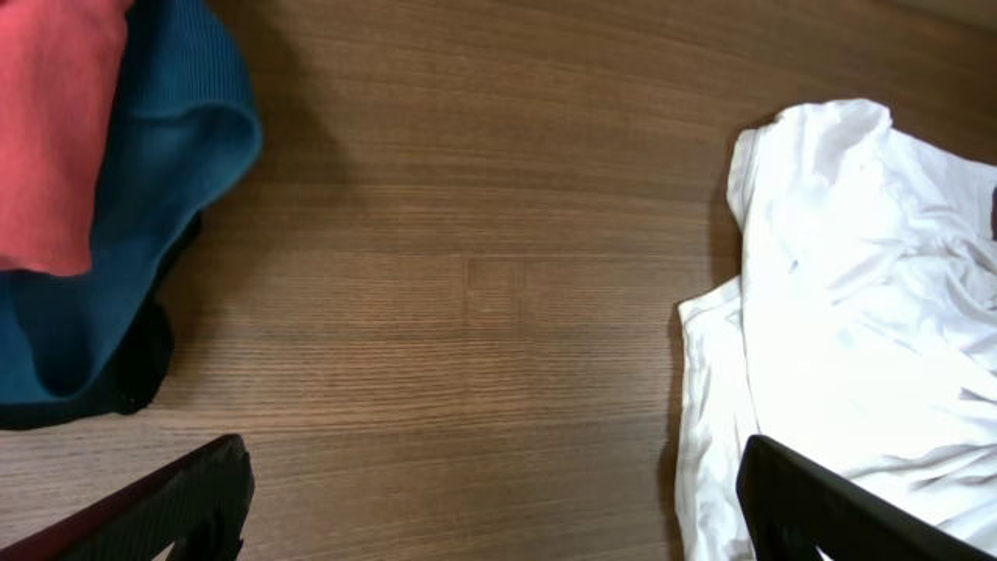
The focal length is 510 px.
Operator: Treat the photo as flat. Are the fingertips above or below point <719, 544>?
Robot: above
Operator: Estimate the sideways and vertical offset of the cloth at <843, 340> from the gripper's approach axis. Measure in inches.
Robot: right by 10.8 in, down by 5.7 in
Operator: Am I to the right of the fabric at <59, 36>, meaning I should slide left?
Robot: yes
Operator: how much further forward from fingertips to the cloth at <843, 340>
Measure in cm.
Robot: ~26.9 cm
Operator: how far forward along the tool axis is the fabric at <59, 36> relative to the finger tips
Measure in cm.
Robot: ~10.0 cm
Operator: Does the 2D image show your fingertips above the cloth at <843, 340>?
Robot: no
